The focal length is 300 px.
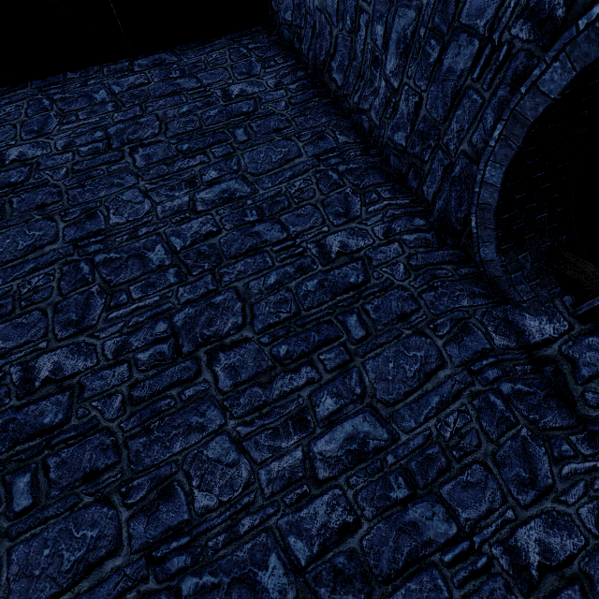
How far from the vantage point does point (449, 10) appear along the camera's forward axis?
2.82m

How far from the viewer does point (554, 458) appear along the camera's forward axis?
9.49ft

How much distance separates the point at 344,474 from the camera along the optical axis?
2.79 meters

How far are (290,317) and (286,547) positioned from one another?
210 cm

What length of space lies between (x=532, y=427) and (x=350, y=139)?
173 inches

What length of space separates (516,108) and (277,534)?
4.23 m

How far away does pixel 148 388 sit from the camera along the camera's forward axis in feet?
10.1

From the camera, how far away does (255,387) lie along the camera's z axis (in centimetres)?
310

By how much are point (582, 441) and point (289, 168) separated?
467 cm

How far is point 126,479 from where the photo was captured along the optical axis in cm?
274

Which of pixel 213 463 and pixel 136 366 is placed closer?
pixel 213 463

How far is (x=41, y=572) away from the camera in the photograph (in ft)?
8.05

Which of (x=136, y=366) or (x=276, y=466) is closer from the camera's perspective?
(x=276, y=466)

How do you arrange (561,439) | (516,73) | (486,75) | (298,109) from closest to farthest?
1. (516,73)
2. (486,75)
3. (561,439)
4. (298,109)

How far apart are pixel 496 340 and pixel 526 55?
263 centimetres

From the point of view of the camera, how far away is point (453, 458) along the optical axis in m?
2.87

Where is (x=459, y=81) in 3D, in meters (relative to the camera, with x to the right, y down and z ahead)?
(1.62, -2.21, 3.04)

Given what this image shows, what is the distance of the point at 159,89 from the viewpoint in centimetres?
512

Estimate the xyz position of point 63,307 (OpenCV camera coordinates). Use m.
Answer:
(-2.71, 0.09, 3.43)

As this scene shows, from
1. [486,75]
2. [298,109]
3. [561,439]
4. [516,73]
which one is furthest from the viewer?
[298,109]

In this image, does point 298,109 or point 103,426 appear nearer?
point 103,426

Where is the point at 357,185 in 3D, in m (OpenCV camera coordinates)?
(0.83, -1.63, 4.30)

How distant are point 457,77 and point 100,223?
14.7 feet
